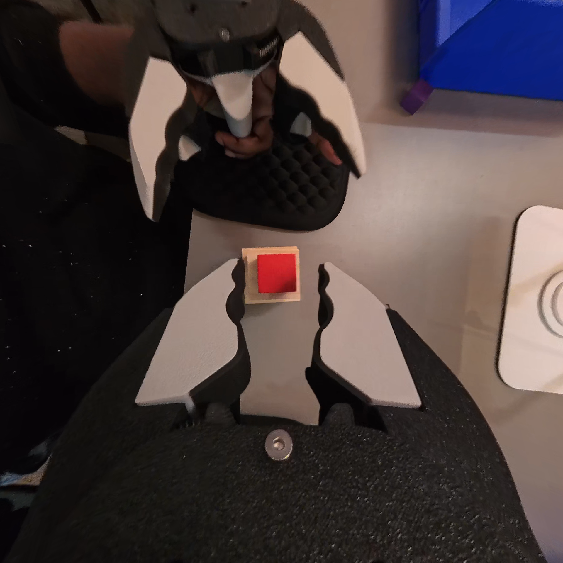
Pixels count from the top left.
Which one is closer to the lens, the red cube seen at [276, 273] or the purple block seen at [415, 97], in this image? the red cube
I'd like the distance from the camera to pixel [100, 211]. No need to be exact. 26 cm
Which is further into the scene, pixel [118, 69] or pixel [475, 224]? pixel [475, 224]
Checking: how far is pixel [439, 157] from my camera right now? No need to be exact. 28 cm
